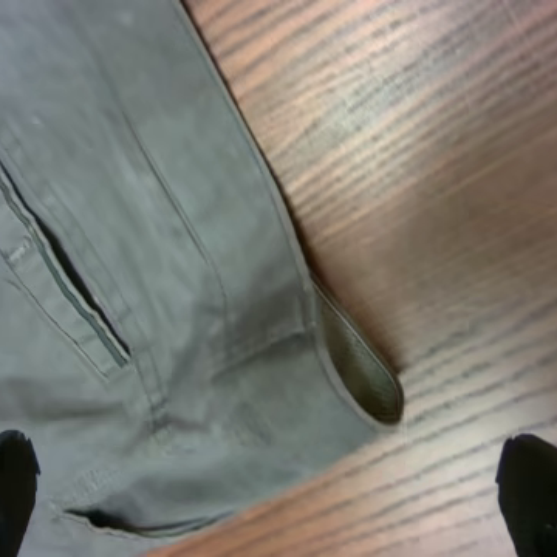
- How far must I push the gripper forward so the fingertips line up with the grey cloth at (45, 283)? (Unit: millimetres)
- 134mm more.
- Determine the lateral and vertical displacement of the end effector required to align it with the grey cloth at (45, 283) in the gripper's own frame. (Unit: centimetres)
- Shift 10.2cm to the left and 2.7cm down.
